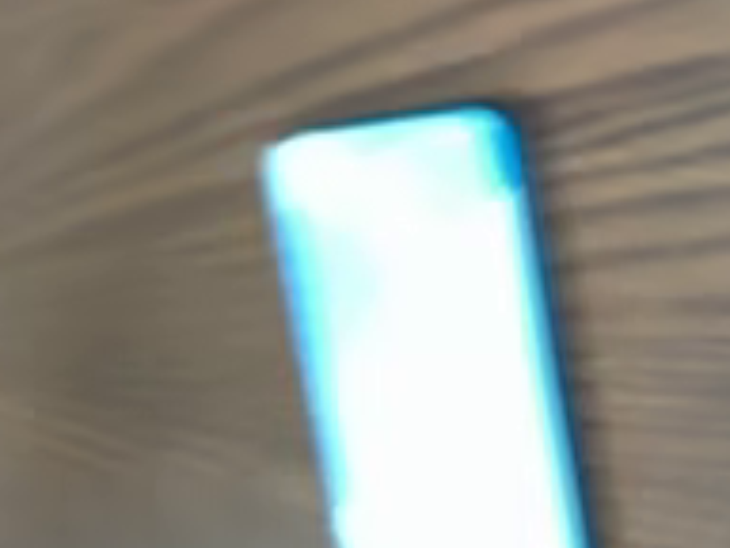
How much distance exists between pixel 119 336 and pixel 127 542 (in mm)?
69

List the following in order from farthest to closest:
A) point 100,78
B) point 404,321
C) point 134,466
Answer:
point 134,466, point 100,78, point 404,321

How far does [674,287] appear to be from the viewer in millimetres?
217

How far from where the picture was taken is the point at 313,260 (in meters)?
0.283

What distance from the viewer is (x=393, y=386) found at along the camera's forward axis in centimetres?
27.1

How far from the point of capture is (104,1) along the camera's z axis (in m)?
0.341

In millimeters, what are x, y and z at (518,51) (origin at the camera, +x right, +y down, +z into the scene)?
(30, -43, 232)

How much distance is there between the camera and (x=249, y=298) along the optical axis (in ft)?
1.047

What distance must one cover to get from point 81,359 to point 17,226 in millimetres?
50

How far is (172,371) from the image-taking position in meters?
0.357

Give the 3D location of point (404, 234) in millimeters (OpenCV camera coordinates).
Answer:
(9, -8, 256)

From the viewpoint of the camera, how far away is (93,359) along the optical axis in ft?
1.281

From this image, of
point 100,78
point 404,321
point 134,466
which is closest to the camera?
point 404,321

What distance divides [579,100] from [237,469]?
0.529ft

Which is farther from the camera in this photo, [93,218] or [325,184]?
[93,218]

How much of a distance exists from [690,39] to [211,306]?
0.553 ft

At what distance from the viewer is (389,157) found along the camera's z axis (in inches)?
10.03

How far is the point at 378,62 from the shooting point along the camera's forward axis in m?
0.263

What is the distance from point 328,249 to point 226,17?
0.067 meters

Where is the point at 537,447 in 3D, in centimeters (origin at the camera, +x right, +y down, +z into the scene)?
(3.4, 3.3, 24.1)

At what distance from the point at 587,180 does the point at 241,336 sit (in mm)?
127
